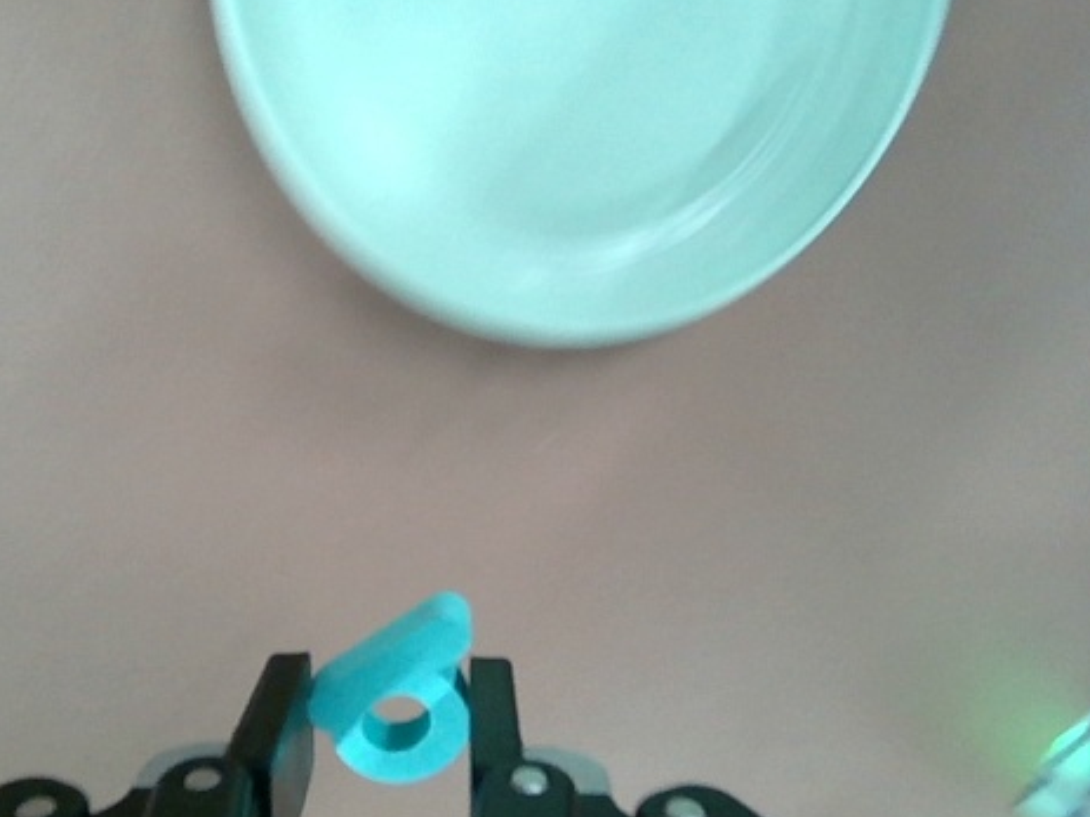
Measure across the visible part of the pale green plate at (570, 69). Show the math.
Actual size ≈ 19.5 cm
Edges: (231, 78), (919, 78)
Apparent size = 919 - 231 = 688 px
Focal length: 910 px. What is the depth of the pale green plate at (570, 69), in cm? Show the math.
Distance = focal length × actual size / apparent size = 910 × 19.5 / 688 = 25.8 cm
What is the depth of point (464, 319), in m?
0.262
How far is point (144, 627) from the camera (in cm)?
29.0
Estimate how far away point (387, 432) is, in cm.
28.6
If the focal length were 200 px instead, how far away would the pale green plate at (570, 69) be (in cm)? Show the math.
Distance = focal length × actual size / apparent size = 200 × 19.5 / 688 = 5.7 cm
